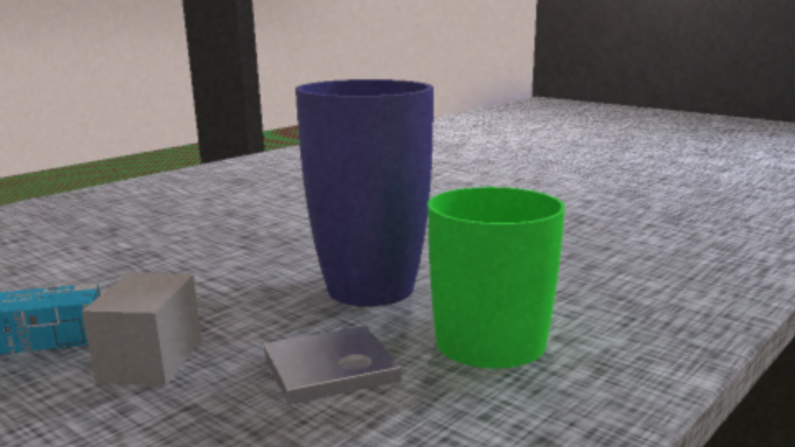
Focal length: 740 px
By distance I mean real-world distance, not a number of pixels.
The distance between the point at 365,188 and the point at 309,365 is 122 mm.
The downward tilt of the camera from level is 17 degrees.
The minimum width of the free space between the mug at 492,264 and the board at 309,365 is 34 mm.
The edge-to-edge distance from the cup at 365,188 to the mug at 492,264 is 34 mm.
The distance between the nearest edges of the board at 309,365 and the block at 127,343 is 46 mm.
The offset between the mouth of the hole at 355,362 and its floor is 3 mm.
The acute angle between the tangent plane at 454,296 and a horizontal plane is 86 degrees.
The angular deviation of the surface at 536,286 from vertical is 3 degrees.
